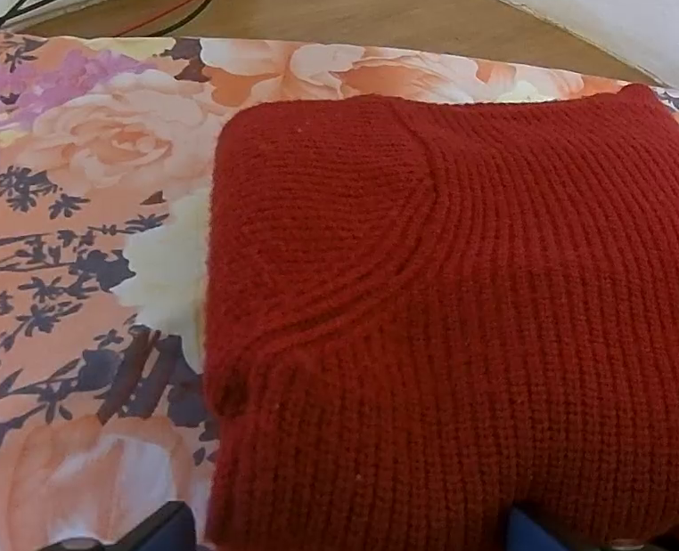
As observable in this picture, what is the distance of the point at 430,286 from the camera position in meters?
0.171

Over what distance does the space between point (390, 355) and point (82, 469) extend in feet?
0.405

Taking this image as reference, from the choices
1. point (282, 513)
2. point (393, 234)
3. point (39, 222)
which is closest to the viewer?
point (282, 513)

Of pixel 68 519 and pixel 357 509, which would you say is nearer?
pixel 357 509

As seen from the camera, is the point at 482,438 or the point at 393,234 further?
the point at 393,234

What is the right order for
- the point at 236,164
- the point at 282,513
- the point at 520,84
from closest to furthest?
the point at 282,513 < the point at 236,164 < the point at 520,84

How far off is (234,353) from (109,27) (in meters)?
0.423

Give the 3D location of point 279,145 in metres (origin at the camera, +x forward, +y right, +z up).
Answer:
(0.225, -0.021, 0.045)

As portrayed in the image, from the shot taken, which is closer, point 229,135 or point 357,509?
point 357,509

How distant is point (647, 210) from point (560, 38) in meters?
0.440

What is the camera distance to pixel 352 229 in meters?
0.189

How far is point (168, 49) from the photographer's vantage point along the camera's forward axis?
0.414 meters

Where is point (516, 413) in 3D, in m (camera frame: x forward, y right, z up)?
(0.145, 0.040, -0.031)

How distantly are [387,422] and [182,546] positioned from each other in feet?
0.168

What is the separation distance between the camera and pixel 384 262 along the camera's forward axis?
178 millimetres

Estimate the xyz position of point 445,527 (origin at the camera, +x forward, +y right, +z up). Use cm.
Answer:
(13.7, 2.3, -5.5)

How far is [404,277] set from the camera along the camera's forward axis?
17.3 cm

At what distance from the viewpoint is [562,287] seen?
0.166 metres

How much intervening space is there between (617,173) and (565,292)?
0.072 meters

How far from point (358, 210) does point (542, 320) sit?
6.5 cm

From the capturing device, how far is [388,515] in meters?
0.136

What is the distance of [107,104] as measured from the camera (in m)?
0.373

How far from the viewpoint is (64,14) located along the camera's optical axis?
48.7 cm
